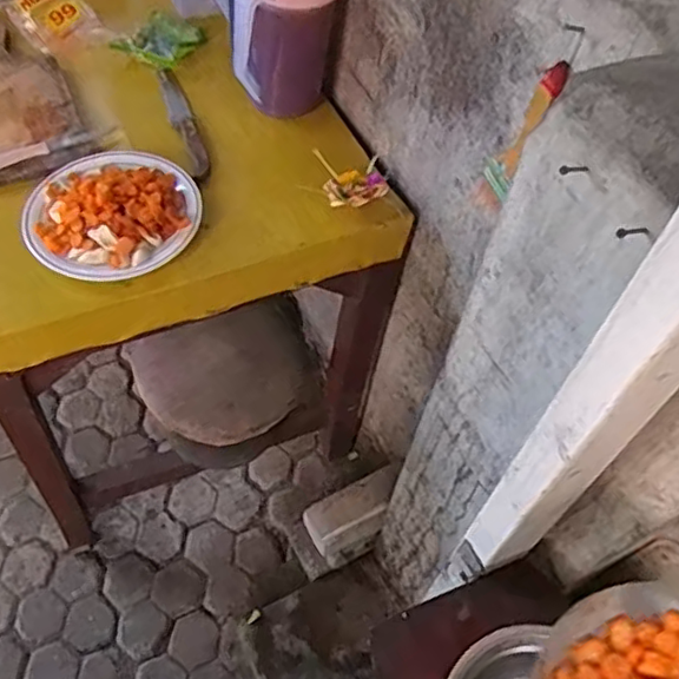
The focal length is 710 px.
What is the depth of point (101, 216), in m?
0.877
